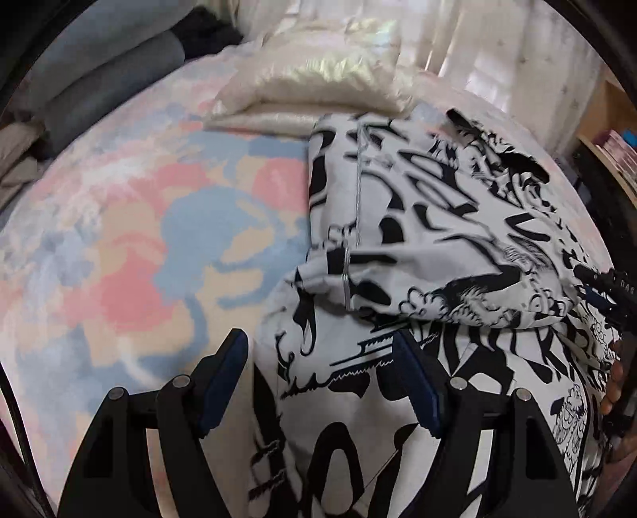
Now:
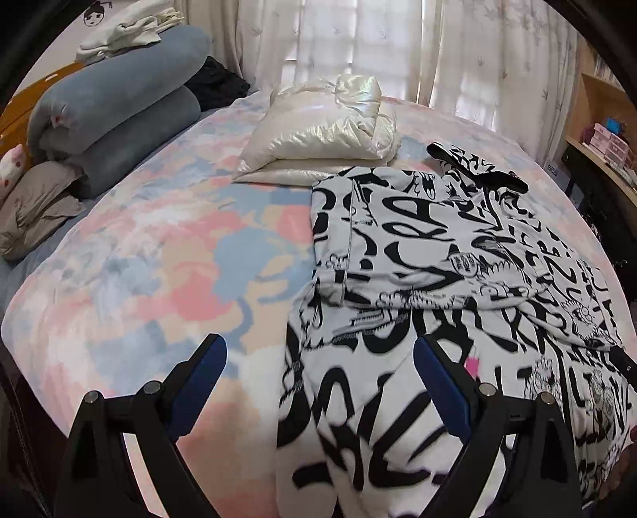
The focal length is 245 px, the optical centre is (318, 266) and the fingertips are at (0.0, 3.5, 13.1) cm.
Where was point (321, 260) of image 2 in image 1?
[318, 240]
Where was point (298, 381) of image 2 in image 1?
[277, 470]
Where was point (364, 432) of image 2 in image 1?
[378, 514]
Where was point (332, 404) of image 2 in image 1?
[330, 485]
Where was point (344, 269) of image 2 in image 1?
[348, 247]
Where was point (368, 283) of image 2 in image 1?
[392, 268]
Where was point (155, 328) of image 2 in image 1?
[80, 337]
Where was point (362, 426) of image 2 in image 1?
[374, 507]
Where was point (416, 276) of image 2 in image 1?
[454, 269]
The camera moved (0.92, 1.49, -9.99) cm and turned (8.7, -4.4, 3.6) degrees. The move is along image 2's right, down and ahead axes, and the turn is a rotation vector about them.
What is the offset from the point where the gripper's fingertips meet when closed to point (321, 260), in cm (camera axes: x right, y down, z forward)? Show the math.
Same point in image 1: (318, 240)
Lens distortion: small
Without the rotation = (318, 240) rotated by (-8.7, 4.4, -3.6) degrees = (336, 277)
Parallax in y = 277 − 260 = 17 px
Pixels from centre = 277 − 266 = 11 px
Depth = (focal length × move down − pixels from centre × move ahead) / parallax = (245 × 1.49 − 11 × (-9.99)) / 17 = (365.05 − (-109.89)) / 17 = 474.94 / 17 = 27.9 cm
Right of the camera = (x − centre x) × depth / focal length = (321 − 318) × 27.9 / 245 = 0.3 cm
Down from the camera = (y − centre y) × depth / focal length = (260 − 266) × 27.9 / 245 = -0.7 cm
Offset = (right, down, depth) − fingertips = (0.3, -0.7, 27.9) − (0.0, 3.5, 13.1) = (0.3, -4.2, 14.8) cm
Between the fingers? no
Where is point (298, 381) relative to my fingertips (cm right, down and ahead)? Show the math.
Same point in image 1: (277, 470)
Lens distortion: too large to triangulate
Depth by eye ≈ 17.5 cm
Right of the camera ≈ -1.6 cm
Down from the camera ≈ 8.9 cm
Offset = (right, down, depth) − fingertips = (-1.6, 8.9, 17.5) − (0.0, 3.5, 13.1) = (-1.6, 5.4, 4.4) cm
Between the fingers? no
